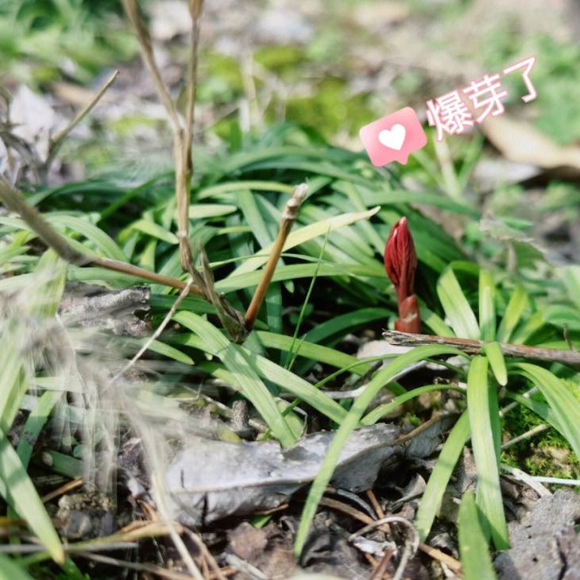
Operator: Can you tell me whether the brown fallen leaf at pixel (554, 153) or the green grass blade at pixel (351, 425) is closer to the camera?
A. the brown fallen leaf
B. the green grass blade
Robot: B
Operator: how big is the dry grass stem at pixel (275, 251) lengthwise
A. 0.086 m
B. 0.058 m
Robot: B
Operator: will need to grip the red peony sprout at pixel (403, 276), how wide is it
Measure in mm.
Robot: 11 mm.
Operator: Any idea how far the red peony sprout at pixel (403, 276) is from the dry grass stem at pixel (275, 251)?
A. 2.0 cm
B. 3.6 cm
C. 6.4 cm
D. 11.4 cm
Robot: C
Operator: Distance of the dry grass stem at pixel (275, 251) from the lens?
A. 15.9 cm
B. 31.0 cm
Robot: B
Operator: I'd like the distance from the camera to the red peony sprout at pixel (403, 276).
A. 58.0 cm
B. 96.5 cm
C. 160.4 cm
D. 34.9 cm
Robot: D
